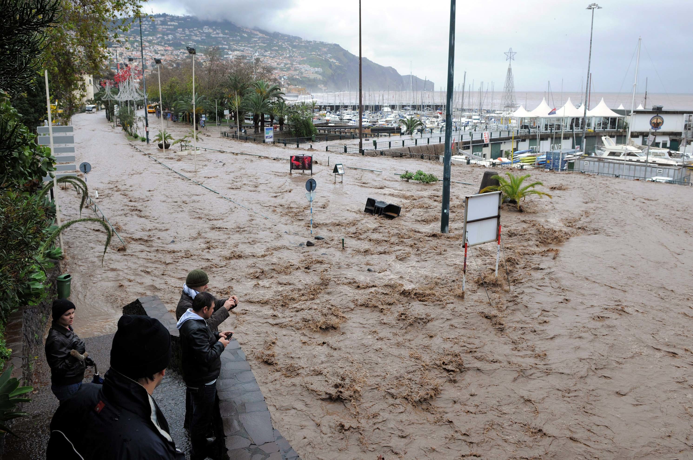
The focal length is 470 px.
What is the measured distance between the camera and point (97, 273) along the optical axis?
11.1 meters

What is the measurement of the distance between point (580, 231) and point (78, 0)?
1759 cm

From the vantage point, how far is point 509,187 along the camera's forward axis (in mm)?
17016

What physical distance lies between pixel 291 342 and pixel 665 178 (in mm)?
25422

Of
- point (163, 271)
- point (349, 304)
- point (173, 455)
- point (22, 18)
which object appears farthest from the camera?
point (163, 271)

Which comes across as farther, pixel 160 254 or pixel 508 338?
pixel 160 254

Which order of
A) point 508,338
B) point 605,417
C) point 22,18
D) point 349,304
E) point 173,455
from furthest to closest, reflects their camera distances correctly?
point 349,304 > point 508,338 > point 605,417 > point 22,18 > point 173,455

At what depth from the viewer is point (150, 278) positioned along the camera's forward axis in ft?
35.6

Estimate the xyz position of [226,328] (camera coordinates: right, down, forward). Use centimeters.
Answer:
(-209, 171, 824)

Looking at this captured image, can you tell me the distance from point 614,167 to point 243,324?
29376mm

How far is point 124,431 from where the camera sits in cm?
230

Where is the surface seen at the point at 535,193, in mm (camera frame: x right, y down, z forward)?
(6971, -1358, 17531)

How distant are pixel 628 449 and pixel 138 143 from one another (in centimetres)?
4103

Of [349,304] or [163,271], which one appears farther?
[163,271]

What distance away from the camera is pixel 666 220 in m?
16.0

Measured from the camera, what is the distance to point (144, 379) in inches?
98.1

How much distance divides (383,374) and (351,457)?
1789 mm

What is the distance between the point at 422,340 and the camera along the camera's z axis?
786cm

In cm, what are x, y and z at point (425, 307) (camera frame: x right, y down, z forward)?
(153, 150, 923)

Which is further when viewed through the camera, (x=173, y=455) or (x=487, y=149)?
(x=487, y=149)

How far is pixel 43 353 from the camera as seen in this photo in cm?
738

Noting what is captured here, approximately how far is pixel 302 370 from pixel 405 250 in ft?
21.2

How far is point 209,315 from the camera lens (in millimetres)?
4637
